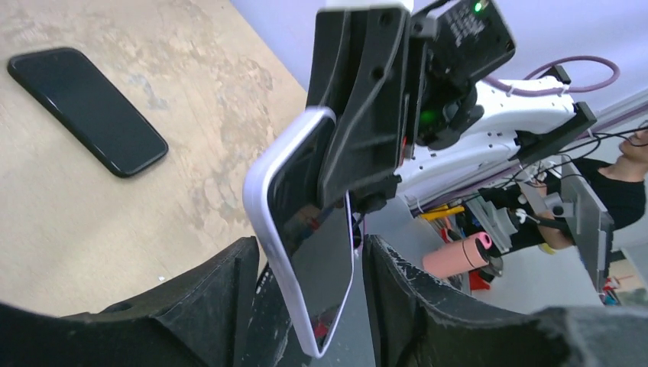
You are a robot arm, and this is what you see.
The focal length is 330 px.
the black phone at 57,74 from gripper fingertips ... 35.9 cm.
